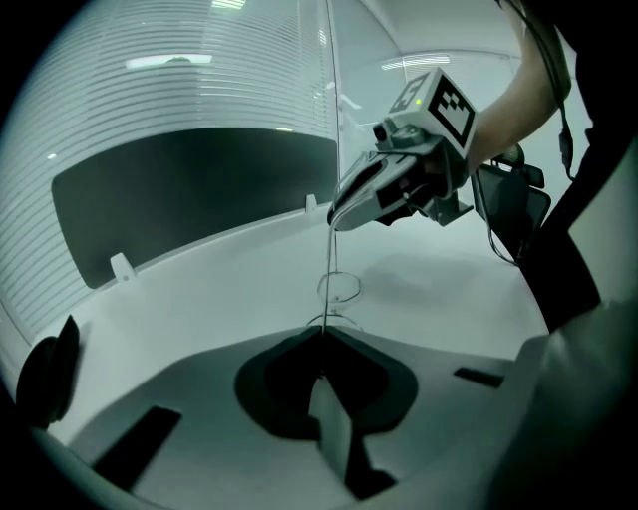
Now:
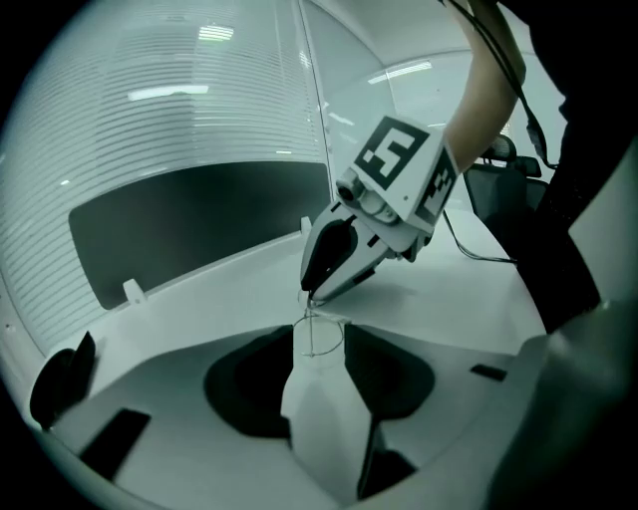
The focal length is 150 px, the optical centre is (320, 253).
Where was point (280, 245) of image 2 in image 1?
[282, 223]
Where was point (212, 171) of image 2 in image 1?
[216, 136]
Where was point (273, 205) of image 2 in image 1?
[278, 179]
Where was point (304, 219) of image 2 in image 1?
[309, 197]
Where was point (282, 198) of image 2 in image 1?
[288, 173]
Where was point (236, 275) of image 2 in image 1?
[236, 252]
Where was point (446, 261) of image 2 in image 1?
[454, 256]
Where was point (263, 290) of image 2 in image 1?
[268, 270]
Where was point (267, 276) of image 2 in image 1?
[271, 255]
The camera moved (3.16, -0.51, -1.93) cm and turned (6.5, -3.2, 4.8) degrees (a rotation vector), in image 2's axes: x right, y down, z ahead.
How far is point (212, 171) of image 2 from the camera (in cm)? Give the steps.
Same point in image 1: (216, 136)
Lens distortion: too large to triangulate
Depth: about 28.6 cm
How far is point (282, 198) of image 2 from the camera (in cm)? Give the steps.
Same point in image 1: (288, 173)
Lens distortion: too large to triangulate
Depth: about 44.1 cm
